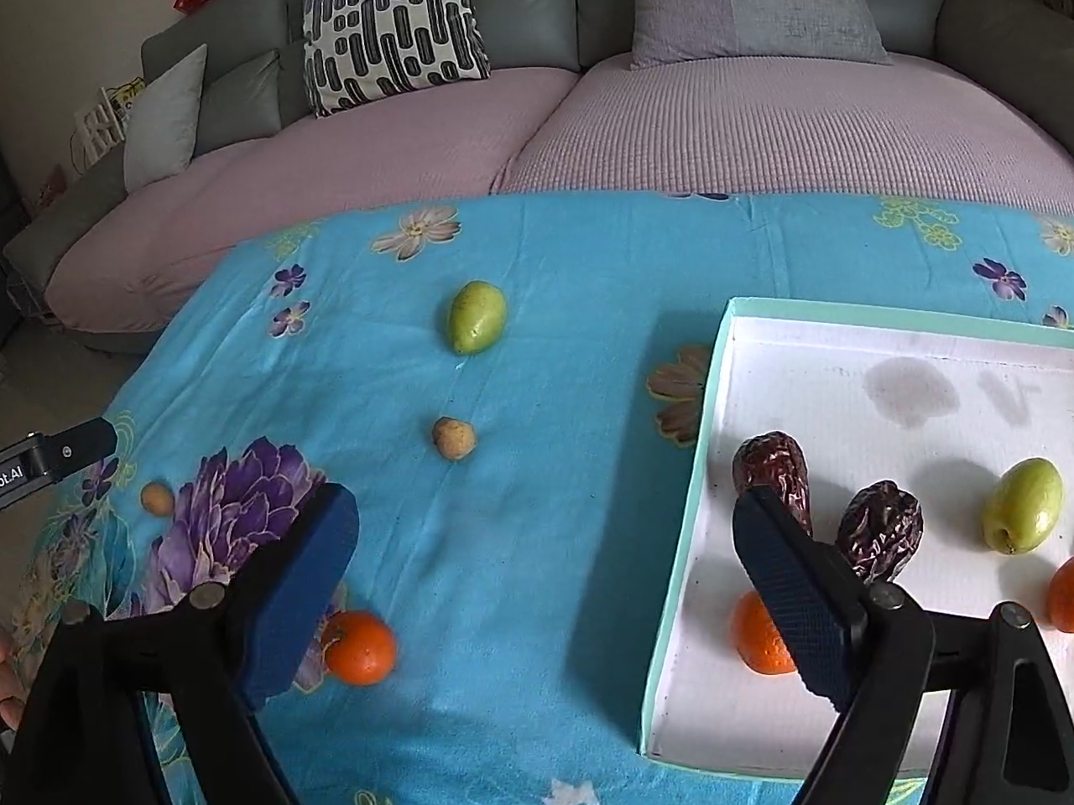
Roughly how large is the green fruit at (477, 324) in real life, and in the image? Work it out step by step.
Real size ≈ 4.6 cm
Endpoints: (477, 281), (477, 352)
Size in the image = 352 - 281 = 71 px
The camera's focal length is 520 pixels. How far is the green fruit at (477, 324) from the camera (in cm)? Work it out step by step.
Distance from the camera = focal length · real size / size in the image = 520 · 4.6 / 71 = 33.7 cm
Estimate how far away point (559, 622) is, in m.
0.195
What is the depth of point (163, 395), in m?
0.363
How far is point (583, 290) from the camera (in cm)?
34.2
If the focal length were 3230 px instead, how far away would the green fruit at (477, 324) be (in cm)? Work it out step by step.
Distance from the camera = focal length · real size / size in the image = 3230 · 4.6 / 71 = 209.3 cm
